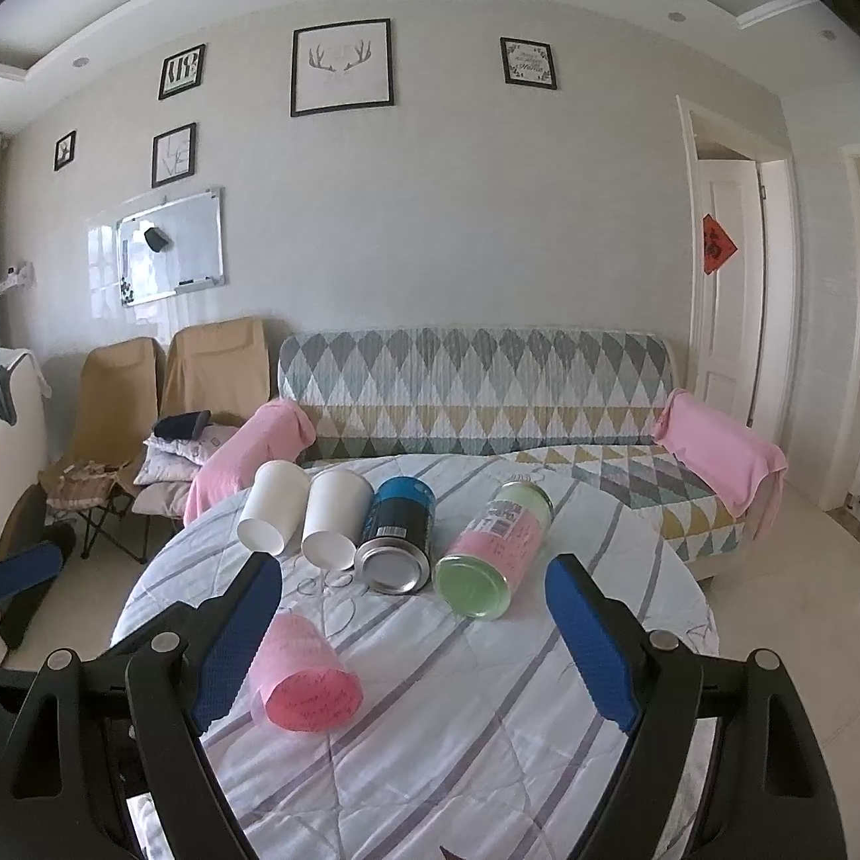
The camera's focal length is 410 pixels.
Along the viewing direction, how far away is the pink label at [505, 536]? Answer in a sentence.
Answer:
Relative to the camera, the pink label at [505, 536] sits at a depth of 12.1 inches.
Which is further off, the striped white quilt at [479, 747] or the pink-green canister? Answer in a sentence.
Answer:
Between the pink-green canister and the striped white quilt, the one that lies farther from the camera is the pink-green canister.
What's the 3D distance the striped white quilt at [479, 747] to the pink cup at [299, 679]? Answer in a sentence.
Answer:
A straight line from the striped white quilt at [479, 747] to the pink cup at [299, 679] would be 4.5 inches long.
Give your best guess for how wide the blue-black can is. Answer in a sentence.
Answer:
The real width of the blue-black can is roughly 2.2 inches.
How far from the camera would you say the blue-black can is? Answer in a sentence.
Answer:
The z-distance from the camera to the blue-black can is 13.0 inches.
